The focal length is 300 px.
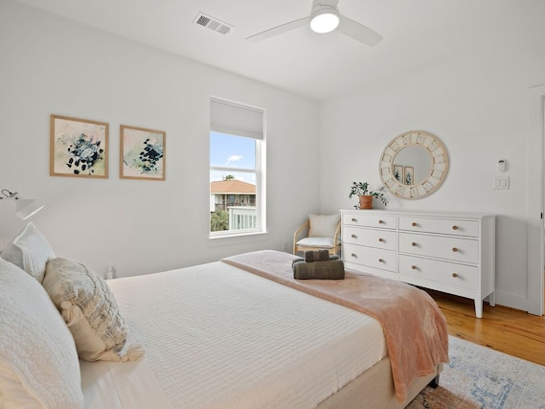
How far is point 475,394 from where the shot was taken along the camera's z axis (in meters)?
1.74

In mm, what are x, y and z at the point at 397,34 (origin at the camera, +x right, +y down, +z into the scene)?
(1216, -1663, 2854)

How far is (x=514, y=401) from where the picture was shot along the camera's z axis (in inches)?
65.5

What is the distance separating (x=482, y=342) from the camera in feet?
7.65

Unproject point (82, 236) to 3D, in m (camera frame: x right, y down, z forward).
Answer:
(-1.77, 0.30, 2.80)

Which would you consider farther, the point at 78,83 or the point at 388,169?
the point at 388,169

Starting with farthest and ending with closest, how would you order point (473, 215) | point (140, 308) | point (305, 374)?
point (473, 215) → point (140, 308) → point (305, 374)

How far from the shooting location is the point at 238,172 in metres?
4.08

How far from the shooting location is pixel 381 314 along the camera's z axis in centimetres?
143

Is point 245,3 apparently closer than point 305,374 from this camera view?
No

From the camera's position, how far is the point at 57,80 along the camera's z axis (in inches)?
105

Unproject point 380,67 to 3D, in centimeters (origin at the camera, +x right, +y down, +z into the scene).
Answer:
(133, -168, 360)

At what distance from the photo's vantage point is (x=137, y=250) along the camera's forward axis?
3103 millimetres

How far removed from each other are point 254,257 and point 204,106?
6.65ft

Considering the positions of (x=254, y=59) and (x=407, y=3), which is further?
(x=254, y=59)

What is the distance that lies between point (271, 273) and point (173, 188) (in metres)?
1.81

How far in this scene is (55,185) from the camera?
2.67 metres

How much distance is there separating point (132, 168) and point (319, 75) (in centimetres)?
256

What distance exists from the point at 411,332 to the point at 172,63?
3389 millimetres

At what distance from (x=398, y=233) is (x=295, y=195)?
169 cm

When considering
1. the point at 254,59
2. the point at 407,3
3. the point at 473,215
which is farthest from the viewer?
the point at 254,59

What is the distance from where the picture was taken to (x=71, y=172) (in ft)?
9.01

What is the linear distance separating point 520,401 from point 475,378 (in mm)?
241
